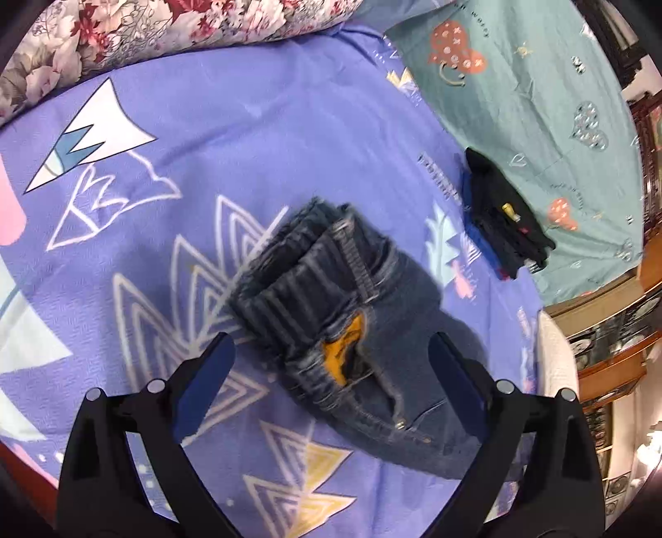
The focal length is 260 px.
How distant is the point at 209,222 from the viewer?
0.152 metres

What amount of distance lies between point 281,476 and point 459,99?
2.436 ft

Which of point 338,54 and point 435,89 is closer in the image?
point 338,54

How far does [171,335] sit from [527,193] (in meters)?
0.842

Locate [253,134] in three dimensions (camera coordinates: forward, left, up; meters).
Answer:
(0.205, 0.071, 0.119)

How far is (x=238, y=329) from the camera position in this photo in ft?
0.456

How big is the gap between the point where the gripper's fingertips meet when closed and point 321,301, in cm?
1.8

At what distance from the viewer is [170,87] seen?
0.151 meters

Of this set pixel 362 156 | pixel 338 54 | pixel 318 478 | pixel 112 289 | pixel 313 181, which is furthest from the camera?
pixel 338 54

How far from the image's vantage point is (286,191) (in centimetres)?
20.8

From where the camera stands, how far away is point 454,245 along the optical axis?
16.13 inches

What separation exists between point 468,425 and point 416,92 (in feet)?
2.168

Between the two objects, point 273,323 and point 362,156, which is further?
point 362,156

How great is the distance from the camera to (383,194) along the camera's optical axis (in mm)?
307

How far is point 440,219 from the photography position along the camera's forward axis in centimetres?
39.6

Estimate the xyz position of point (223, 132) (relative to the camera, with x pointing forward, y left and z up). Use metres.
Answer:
(0.184, 0.092, 0.112)

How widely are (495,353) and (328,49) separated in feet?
2.229

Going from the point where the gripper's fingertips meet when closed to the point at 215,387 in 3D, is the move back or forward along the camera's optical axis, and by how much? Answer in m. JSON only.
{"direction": "back", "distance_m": 0.047}

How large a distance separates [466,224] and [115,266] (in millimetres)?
528

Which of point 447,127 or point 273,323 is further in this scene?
point 447,127

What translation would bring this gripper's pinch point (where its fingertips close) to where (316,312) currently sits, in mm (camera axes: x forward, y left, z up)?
(-8, 7, 11)

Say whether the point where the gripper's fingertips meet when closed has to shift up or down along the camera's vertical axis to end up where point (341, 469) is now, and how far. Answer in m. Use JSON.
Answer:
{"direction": "down", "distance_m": 0.107}

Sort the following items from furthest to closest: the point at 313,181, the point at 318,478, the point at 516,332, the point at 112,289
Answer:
the point at 516,332, the point at 313,181, the point at 318,478, the point at 112,289

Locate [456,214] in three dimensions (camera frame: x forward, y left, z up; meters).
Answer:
(0.440, -0.242, 0.094)

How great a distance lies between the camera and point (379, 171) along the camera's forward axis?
31.9 centimetres

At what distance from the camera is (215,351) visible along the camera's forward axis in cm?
8.8

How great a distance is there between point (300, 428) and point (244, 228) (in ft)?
0.451
